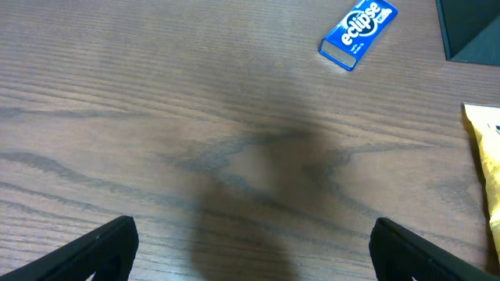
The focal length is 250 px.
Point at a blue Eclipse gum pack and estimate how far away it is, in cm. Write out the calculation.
Location: (344, 45)
Opposite edges: (343, 18), (372, 41)
Size in the image = sqrt((372 - 343)**2 + (41 - 18)**2) = 37 px
Actual size ~ 3.4 cm
Depth = focal length * actual size / size in the image = 250 * 3.4 / 37 = 23.0 cm
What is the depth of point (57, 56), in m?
0.247
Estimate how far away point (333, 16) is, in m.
0.267
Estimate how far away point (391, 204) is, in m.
0.196
